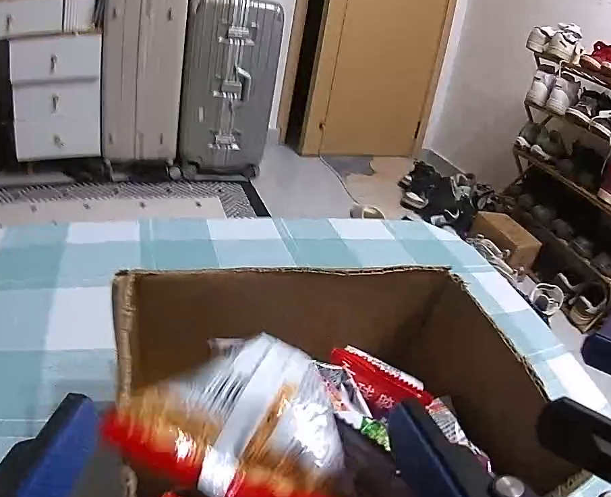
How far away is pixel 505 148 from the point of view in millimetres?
2506

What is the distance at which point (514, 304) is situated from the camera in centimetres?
50.1

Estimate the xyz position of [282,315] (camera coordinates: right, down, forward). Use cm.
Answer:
(-1.5, 4.5, 27.9)

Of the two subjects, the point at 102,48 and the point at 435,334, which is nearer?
the point at 435,334

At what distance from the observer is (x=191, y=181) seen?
78.93 inches

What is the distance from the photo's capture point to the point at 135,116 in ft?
6.051

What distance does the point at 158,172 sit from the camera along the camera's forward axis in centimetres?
201.9

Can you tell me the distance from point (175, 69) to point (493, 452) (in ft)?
6.495

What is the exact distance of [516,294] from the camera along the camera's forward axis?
0.524 meters

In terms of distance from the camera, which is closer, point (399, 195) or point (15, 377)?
point (15, 377)

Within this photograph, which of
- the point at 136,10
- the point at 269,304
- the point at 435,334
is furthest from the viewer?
the point at 136,10

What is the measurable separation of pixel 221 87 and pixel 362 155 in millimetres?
1290

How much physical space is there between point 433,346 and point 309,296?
12.9 cm

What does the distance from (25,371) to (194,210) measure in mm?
1502

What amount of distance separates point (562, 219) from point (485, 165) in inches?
33.95

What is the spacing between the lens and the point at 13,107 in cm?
157.1

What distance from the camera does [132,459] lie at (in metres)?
0.141

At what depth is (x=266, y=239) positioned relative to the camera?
53.1 cm

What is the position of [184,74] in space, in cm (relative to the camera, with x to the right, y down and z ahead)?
(-55.7, -85.7, 184.4)

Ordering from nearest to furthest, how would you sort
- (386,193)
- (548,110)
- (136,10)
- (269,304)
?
1. (269,304)
2. (136,10)
3. (548,110)
4. (386,193)

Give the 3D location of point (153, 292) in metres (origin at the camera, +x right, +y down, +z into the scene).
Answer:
(-0.091, 0.026, 0.238)

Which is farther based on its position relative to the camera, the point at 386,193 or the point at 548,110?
the point at 386,193

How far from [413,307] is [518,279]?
5.785 ft
